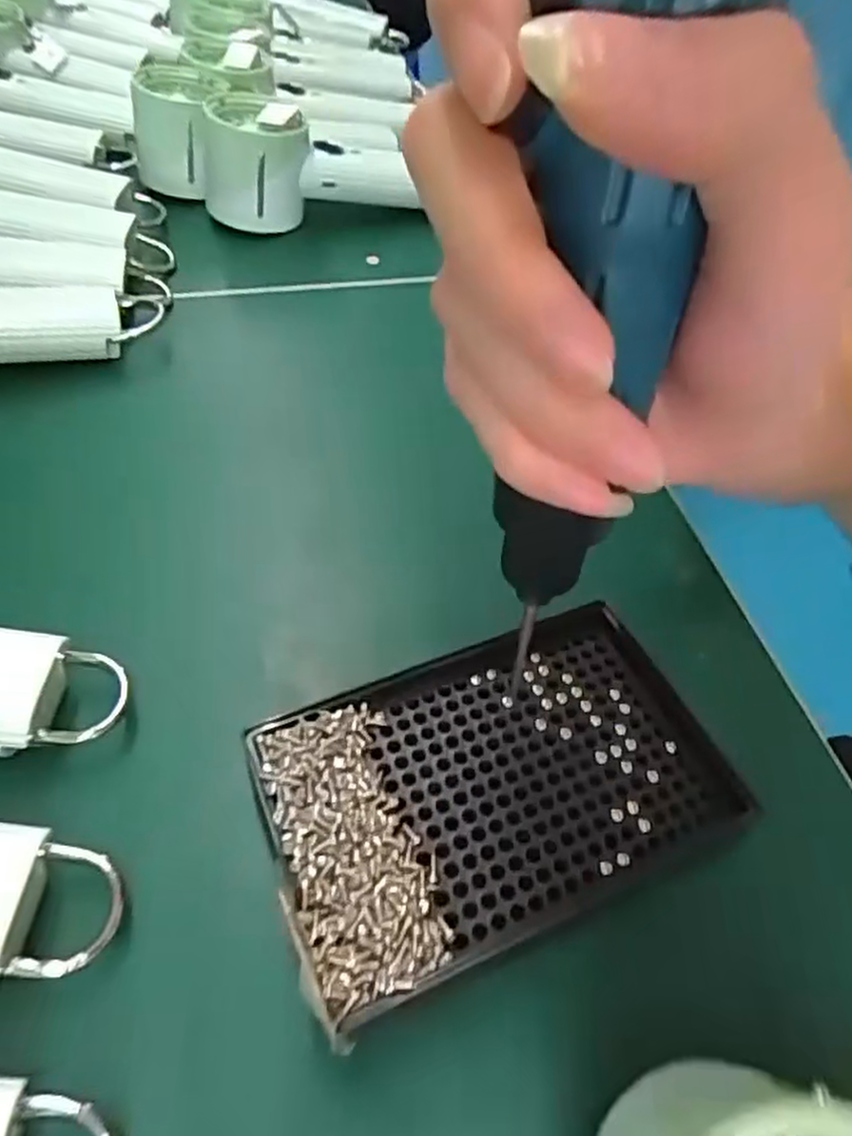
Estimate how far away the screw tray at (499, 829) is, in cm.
23.1
